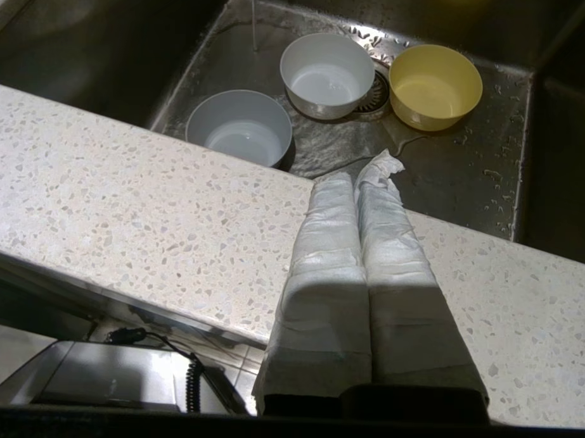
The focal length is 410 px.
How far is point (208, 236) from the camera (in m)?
0.23
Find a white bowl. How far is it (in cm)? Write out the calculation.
Position in the image: (239, 125)
Edges: (195, 108), (290, 138)
Apparent size = sqrt((290 - 195)**2 + (138 - 108)**2) = 100 px
Actual size ~ 12.0 cm
Depth = focal length * actual size / apparent size = 410 * 12.0 / 100 = 49.2 cm
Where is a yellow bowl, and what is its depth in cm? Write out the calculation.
Position in the image: (434, 77)
Edges: (391, 91), (481, 83)
Apparent size = sqrt((481 - 391)**2 + (91 - 83)**2) = 90 px
Actual size ~ 11.4 cm
Depth = focal length * actual size / apparent size = 410 * 11.4 / 90 = 51.9 cm
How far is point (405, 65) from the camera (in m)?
0.54
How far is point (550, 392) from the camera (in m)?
0.20
